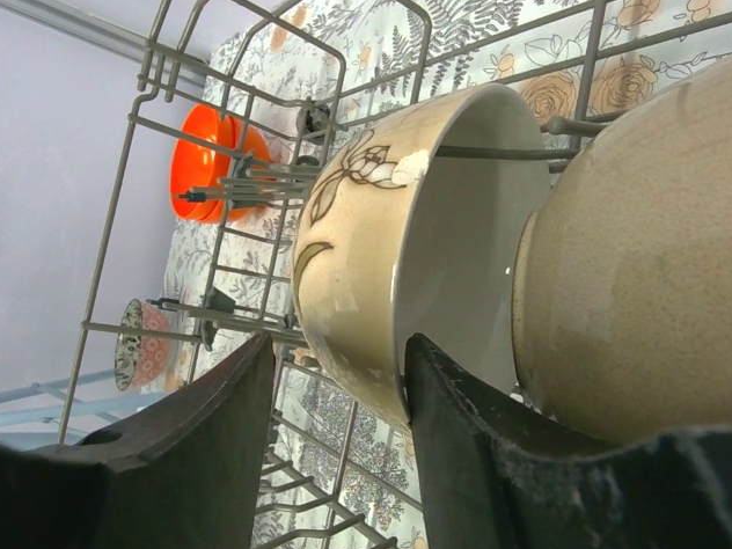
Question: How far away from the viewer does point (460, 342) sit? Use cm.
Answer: Roughly 20.8 cm from the viewpoint.

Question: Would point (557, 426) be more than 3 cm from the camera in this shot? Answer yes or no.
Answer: Yes.

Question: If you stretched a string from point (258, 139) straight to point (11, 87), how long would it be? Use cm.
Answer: Around 42.3 cm, point to point.

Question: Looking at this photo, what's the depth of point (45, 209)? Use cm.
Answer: Looks like 67.6 cm.

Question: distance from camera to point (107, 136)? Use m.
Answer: I'd estimate 0.716 m.

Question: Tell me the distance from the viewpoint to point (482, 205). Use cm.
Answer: The camera is 20.5 cm from point (482, 205).

